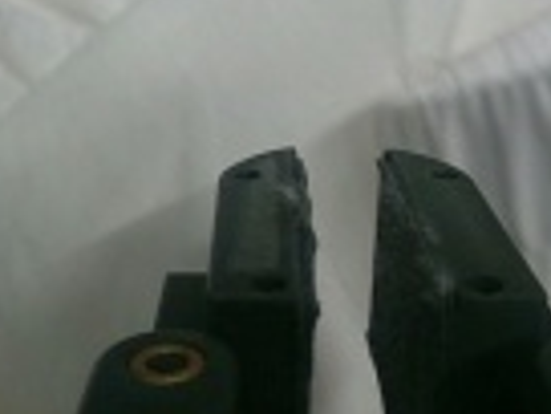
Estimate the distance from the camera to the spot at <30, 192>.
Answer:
17.7 cm
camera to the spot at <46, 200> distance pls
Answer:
17.7 cm
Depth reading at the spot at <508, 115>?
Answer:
21.6 cm
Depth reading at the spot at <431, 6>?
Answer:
23.2 cm
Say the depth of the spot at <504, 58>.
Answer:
22.5 cm
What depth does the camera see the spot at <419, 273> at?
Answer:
9.1 cm
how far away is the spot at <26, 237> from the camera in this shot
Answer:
17.3 cm
